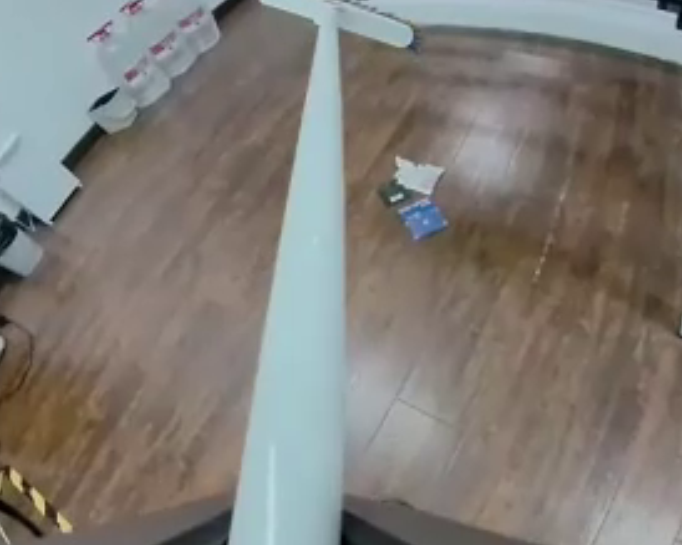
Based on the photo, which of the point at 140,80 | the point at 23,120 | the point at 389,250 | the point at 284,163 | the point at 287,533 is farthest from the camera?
the point at 140,80

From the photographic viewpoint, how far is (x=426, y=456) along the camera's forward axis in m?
0.741

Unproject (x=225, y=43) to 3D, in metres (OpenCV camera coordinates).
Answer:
(-0.710, -1.499, 2.171)

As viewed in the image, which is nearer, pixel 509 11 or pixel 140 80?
pixel 509 11

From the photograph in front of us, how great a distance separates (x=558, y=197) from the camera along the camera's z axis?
97.4 cm

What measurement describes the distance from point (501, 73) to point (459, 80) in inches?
6.35

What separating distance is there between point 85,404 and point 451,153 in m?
1.454

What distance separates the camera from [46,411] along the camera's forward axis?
3.501ft

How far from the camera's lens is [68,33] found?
1.621 metres

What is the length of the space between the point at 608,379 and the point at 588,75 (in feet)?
3.577

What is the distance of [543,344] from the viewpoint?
0.797m

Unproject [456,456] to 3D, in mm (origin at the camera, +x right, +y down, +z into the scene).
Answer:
(250, 380, 725)

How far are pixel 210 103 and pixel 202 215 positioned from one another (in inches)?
32.03

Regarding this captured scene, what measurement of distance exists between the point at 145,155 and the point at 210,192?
0.650m

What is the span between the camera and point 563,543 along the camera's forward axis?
58.1cm

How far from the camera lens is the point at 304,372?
100mm

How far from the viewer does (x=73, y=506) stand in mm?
853

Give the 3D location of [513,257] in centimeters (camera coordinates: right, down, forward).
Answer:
(43.8, -4.1, 92.3)

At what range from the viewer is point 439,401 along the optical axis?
2.605 feet

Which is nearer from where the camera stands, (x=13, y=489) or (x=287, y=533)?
(x=287, y=533)

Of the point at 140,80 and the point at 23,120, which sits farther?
the point at 140,80

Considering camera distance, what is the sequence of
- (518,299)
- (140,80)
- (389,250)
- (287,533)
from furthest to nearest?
(140,80)
(389,250)
(518,299)
(287,533)

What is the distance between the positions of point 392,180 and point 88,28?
204.7cm
